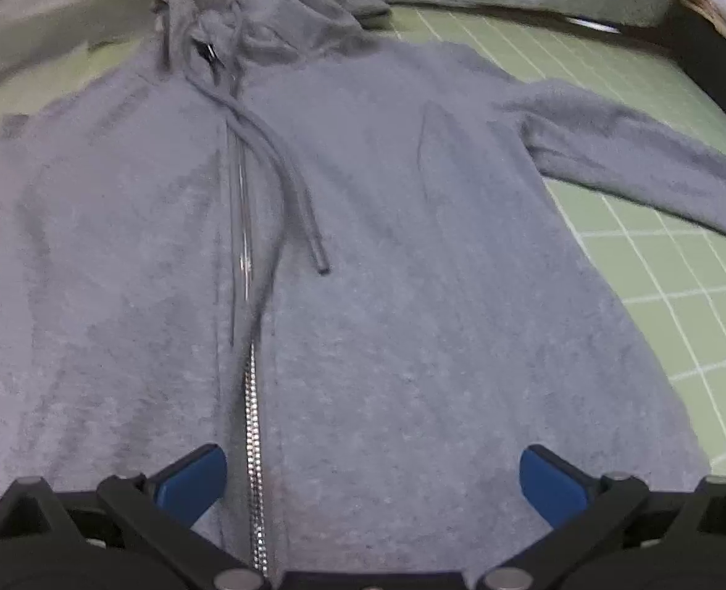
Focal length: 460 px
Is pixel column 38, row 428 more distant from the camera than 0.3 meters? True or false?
false
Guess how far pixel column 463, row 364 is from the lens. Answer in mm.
It's 175 millimeters away.
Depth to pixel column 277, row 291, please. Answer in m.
Roughly 0.192 meters.
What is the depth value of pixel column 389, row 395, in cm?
It's 16.6 centimeters away.
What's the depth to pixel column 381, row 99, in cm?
Close to 28.6 centimeters.
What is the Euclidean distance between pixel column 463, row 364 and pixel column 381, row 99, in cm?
It comes to 19.3 centimeters.
